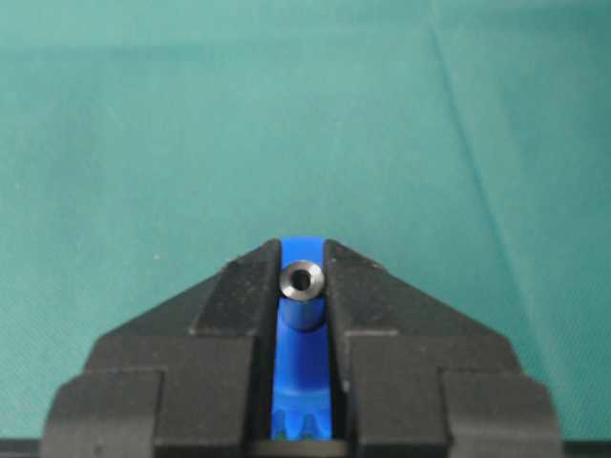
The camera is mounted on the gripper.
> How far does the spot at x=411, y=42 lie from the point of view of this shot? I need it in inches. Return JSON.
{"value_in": 11.7}
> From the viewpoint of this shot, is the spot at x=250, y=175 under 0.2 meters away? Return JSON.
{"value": false}
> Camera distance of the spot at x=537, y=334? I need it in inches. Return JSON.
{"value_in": 8.8}
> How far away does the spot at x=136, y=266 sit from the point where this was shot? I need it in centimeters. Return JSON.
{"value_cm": 23.4}
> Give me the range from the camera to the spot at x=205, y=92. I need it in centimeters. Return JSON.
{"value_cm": 27.8}
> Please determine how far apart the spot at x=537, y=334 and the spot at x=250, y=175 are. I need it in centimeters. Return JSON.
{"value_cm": 12.6}
